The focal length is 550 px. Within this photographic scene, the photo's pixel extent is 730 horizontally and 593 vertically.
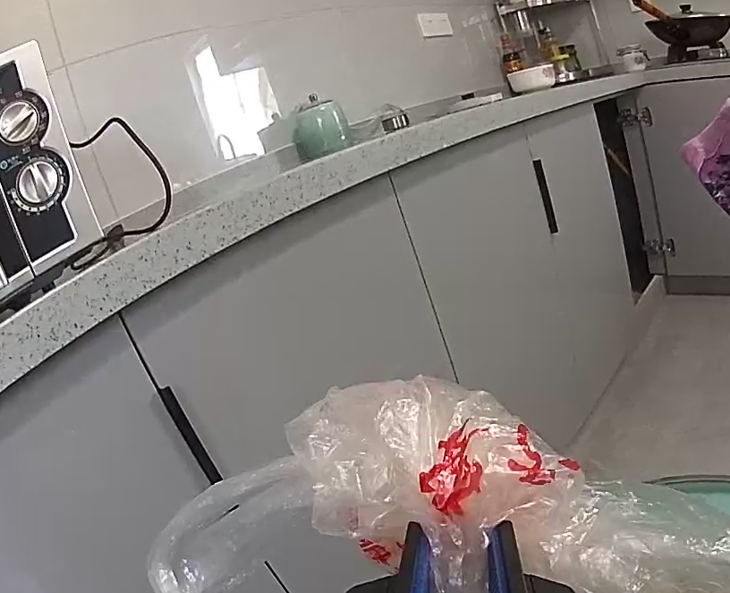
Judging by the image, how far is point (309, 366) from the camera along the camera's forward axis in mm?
616

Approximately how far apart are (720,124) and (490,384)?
0.739 metres

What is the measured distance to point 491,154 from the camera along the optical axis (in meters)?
0.888

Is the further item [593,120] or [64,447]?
[593,120]

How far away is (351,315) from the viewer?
26.08 inches

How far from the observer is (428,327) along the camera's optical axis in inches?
30.15

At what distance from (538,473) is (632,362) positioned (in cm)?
149.1

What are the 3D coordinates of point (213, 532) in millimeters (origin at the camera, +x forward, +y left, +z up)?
(136, 43, -61)

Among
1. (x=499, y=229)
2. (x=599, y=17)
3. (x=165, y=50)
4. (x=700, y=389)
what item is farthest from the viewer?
(x=599, y=17)

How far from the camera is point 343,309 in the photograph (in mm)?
655

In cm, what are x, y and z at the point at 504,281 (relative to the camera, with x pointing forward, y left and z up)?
(91.1, -23.2, 2.9)

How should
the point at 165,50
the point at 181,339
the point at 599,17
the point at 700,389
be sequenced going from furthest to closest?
the point at 599,17 → the point at 700,389 → the point at 165,50 → the point at 181,339

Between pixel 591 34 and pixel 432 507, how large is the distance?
2.396m

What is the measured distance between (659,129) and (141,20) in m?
1.478

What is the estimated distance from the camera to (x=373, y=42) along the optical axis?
1533mm

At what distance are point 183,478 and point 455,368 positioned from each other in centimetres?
44.9

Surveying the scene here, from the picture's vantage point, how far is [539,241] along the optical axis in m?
1.004

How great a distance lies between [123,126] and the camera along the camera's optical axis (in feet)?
3.367

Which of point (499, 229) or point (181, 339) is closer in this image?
point (181, 339)

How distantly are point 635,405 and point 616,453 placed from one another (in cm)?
19.0

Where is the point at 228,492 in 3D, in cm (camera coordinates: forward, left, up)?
(13.8, 3.8, -5.0)

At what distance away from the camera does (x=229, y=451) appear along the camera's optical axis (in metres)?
0.537

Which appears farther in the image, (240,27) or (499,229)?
(240,27)
